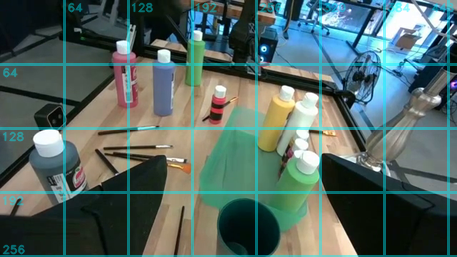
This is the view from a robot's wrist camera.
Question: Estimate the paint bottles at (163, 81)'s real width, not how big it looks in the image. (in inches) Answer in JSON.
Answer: {"result_in": 1.9}

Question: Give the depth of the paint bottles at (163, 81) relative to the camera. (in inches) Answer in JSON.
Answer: {"result_in": 20.8}

